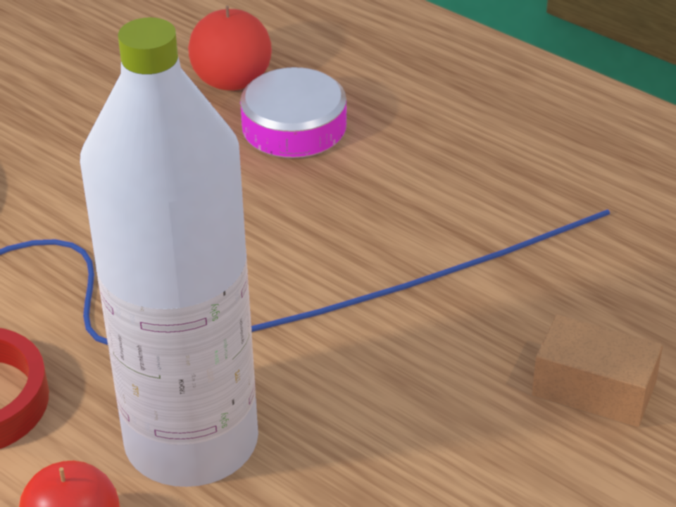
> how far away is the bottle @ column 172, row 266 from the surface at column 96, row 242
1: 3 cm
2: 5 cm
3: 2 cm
2: 5 cm
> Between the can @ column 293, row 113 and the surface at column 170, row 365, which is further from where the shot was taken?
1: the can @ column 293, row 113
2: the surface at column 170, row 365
1: the can @ column 293, row 113
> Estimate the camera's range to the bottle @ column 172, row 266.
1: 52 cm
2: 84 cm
2: 84 cm
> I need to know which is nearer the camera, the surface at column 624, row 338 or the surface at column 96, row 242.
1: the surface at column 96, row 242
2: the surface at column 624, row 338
1: the surface at column 96, row 242
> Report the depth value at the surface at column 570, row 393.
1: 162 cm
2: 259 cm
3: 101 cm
3: 101 cm
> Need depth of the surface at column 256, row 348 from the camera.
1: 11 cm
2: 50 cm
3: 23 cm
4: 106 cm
4: 106 cm
